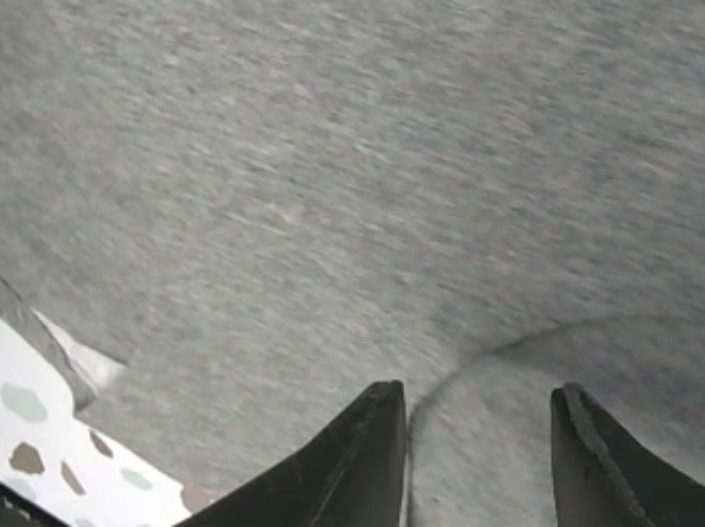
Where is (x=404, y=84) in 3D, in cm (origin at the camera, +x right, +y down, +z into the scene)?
(0.9, -3.1, 14.8)

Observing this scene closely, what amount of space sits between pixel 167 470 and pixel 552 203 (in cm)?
15.3

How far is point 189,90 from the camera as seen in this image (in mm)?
175

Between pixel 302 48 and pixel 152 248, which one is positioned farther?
pixel 152 248

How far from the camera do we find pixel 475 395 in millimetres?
172

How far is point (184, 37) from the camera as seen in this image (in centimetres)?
16.9

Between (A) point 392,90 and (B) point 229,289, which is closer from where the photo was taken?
(A) point 392,90

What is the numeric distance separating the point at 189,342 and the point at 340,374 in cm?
4.5

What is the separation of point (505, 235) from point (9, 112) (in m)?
0.125

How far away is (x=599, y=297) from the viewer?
0.480 ft

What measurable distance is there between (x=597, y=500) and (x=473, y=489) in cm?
9.8

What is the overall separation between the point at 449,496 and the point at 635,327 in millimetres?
69

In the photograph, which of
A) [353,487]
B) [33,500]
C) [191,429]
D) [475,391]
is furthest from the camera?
[33,500]

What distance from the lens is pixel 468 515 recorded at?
0.626 ft

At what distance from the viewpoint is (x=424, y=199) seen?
6.18 inches

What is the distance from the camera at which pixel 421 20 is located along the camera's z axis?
0.464ft

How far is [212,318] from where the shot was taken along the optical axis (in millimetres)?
205

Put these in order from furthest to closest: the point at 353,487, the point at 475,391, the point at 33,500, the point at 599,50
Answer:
the point at 33,500 > the point at 475,391 > the point at 599,50 > the point at 353,487

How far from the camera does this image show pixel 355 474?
0.099m

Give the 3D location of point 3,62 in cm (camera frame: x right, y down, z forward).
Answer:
(-7.7, -4.5, 20.3)

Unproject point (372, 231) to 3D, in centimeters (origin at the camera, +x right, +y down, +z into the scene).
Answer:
(0.4, -0.6, 16.7)

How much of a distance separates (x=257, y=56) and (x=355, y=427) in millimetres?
78
